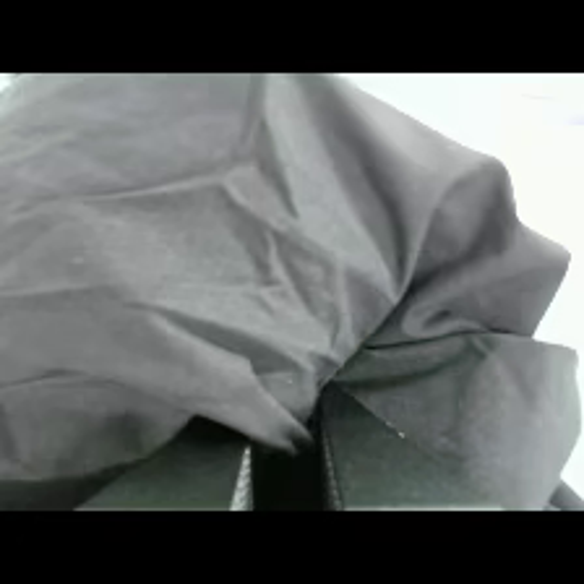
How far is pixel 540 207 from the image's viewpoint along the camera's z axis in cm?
89.8
